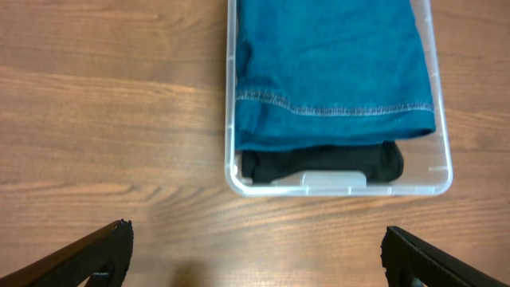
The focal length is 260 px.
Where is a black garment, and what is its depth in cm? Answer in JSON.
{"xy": [376, 159], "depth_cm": 36.4}
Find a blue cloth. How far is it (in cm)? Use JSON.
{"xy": [333, 84], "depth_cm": 32.3}
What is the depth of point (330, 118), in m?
0.309
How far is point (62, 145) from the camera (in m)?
0.372
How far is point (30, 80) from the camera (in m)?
0.380
